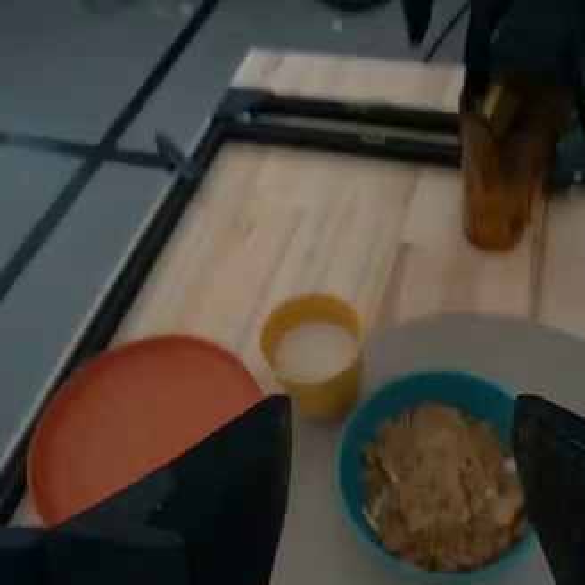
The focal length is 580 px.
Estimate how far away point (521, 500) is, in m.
0.407
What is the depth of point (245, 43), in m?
2.419
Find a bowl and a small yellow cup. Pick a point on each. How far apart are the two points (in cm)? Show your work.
Bowl: pixel (473, 395), depth ≈ 44.4 cm
Small yellow cup: pixel (323, 398), depth ≈ 43.9 cm
Gap across the image ≈ 11.5 cm
Depth gap = 44.4 - 43.9 = 0.5 cm
Straight-line distance = sqrt(gap across the image^2 + depth gap^2) = sqrt(11.5^2 + 0.5^2) = 11.5 cm
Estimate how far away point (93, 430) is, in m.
0.498
